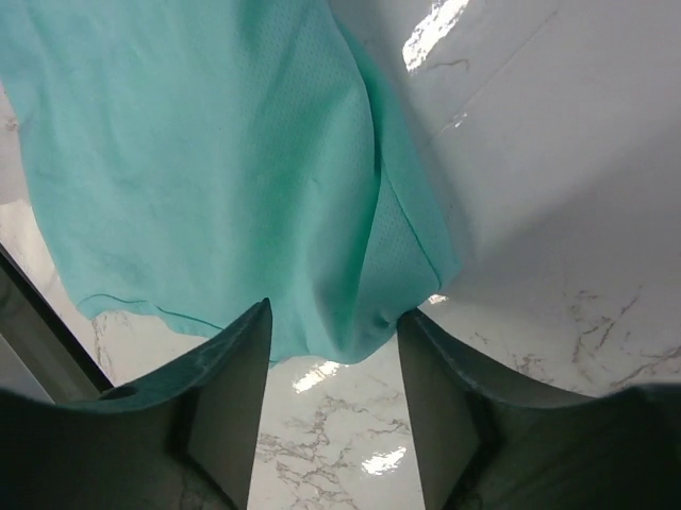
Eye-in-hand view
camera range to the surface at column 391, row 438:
20.1 cm
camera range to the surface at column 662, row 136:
10.5 cm
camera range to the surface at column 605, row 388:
13.7 cm
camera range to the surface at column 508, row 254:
13.7 cm
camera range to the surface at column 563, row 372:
14.3 cm
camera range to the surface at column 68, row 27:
20.3 cm
